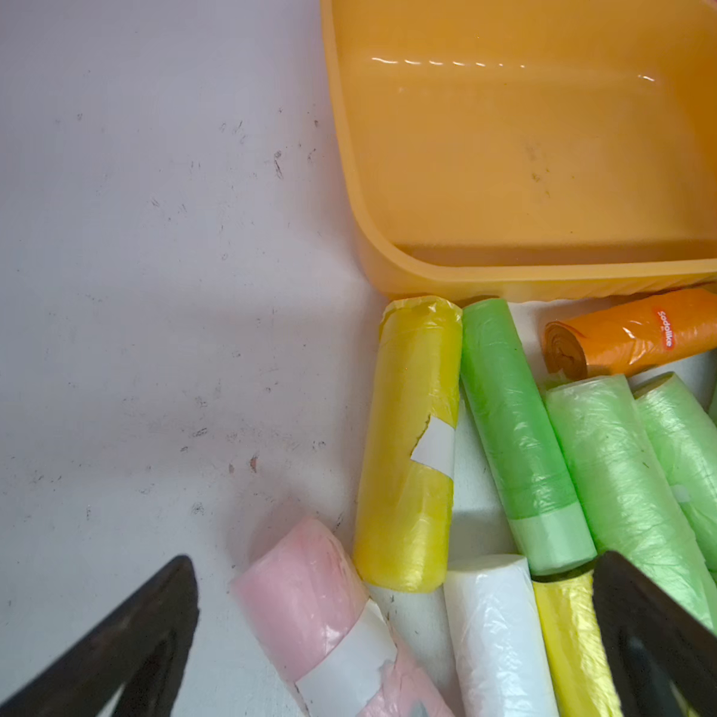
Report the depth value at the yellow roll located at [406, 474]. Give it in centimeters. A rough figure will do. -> 20
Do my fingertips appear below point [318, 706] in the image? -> no
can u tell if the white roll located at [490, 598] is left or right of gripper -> right
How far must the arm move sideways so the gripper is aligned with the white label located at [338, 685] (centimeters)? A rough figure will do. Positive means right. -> -2
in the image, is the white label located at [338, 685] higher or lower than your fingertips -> lower
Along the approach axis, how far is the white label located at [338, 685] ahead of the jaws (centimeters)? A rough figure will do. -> 3
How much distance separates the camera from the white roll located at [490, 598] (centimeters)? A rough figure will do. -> 20
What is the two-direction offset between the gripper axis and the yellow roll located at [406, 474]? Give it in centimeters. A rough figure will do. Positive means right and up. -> 1, -5
